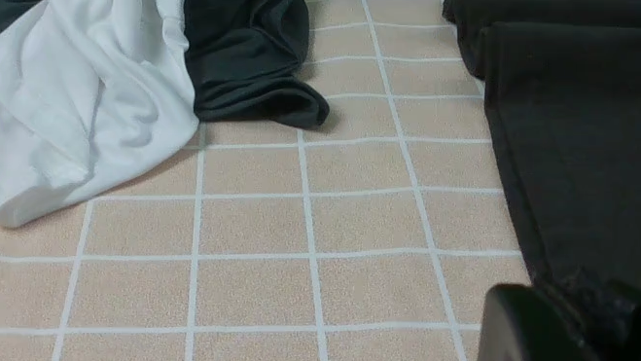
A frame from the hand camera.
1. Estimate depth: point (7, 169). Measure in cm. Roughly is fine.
~39 cm
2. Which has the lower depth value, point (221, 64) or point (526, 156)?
Point (526, 156)
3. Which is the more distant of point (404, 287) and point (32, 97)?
Point (32, 97)
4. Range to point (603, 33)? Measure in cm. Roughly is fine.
~46 cm
